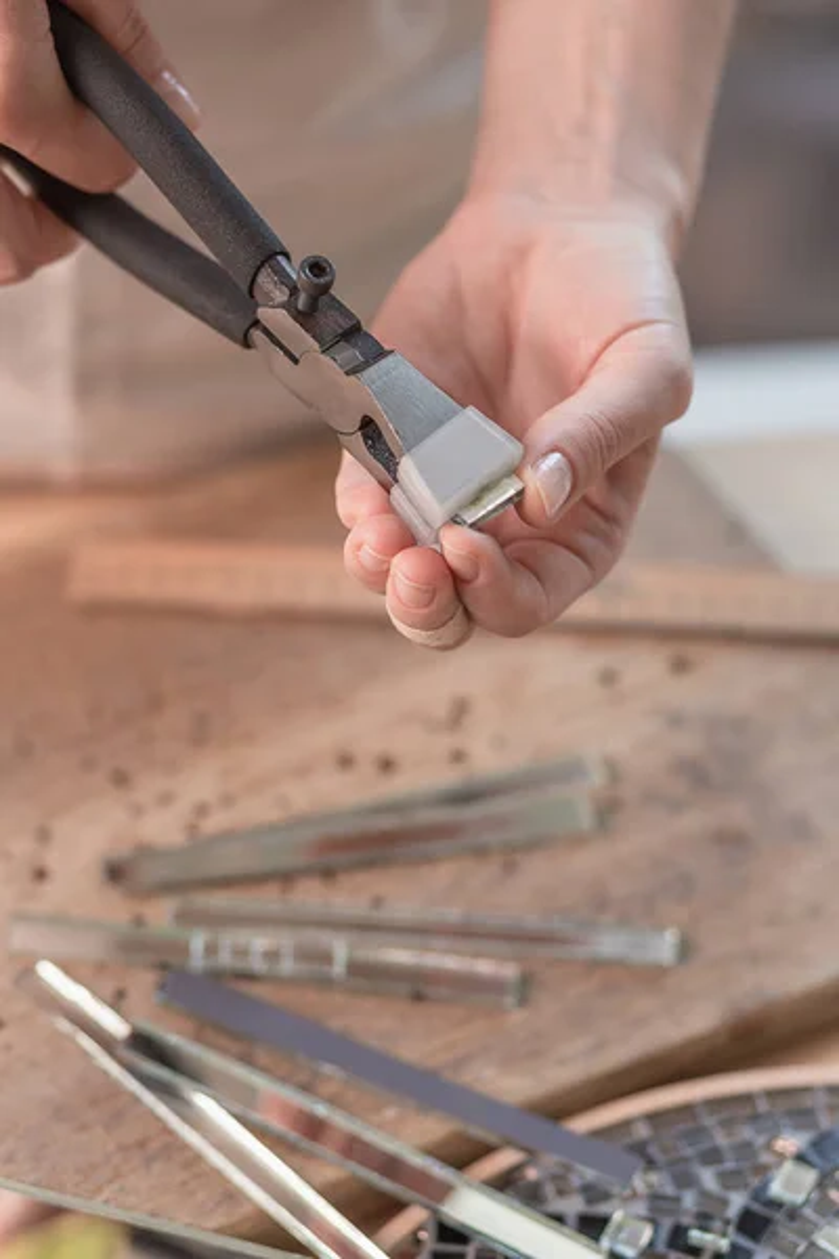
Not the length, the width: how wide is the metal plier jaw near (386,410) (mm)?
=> 28 mm.
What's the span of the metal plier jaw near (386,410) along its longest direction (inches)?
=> 3.3 in.
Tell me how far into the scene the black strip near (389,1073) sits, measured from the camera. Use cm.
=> 73.2 cm.
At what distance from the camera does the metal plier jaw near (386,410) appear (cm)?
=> 62.4 cm.
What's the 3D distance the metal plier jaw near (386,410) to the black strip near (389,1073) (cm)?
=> 21.9 cm.
